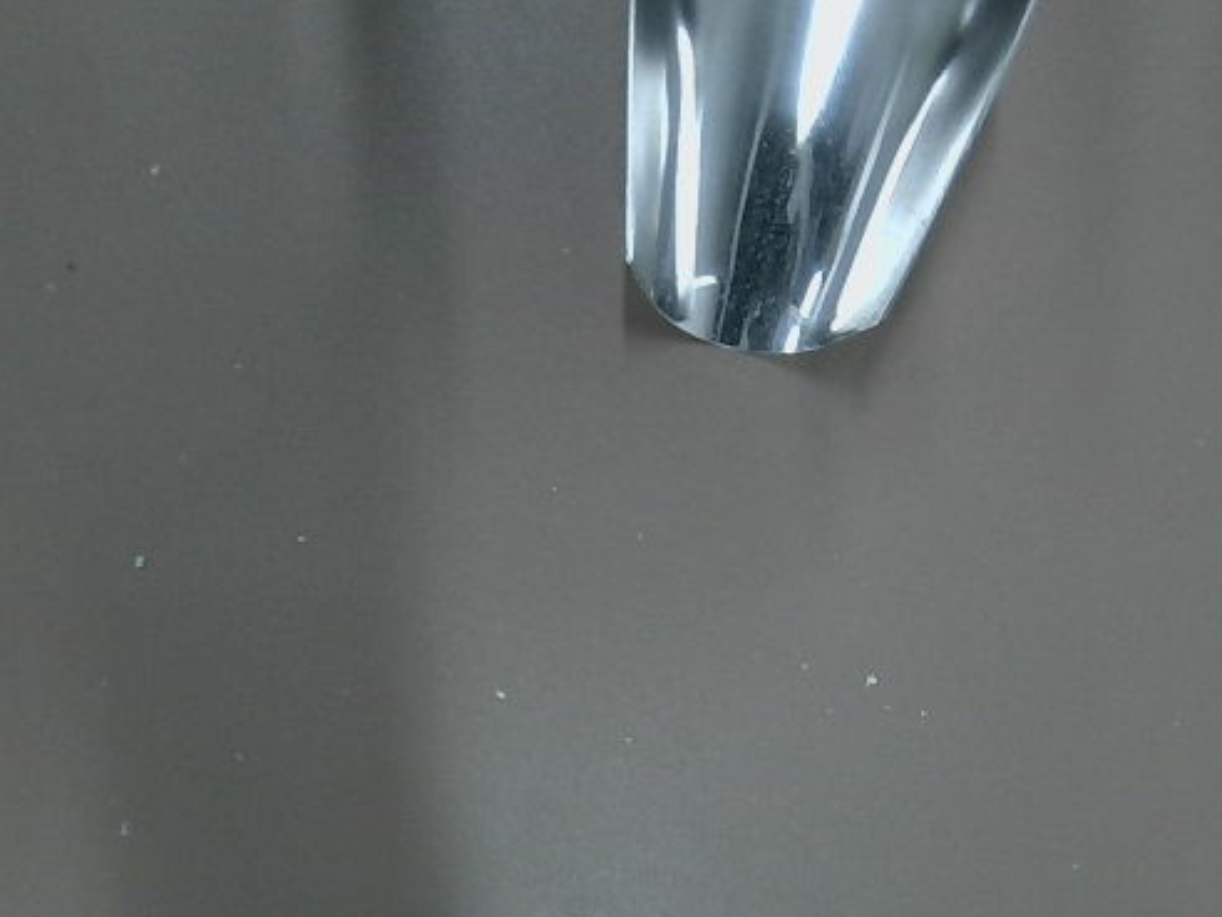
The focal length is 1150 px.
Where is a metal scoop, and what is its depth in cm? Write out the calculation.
Location: (815, 88)
Opposite edges: (629, 151), (967, 151)
Apparent size = 967 - 629 = 338 px
Physical size: about 8.6 cm
Depth = focal length * physical size / apparent size = 1150 * 8.6 / 338 = 29.3 cm
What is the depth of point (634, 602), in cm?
31.6
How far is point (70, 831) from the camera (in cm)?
31.2
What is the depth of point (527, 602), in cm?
31.4
